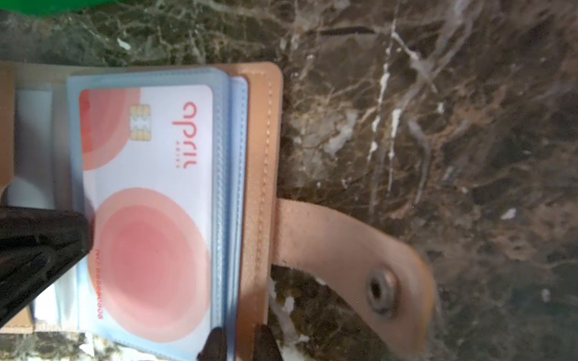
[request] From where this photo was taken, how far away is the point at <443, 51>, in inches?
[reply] roughly 4.0 in
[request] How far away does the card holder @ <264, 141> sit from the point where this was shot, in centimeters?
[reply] roughly 9.2 cm
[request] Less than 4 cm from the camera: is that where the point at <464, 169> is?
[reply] no
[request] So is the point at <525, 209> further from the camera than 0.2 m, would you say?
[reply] no
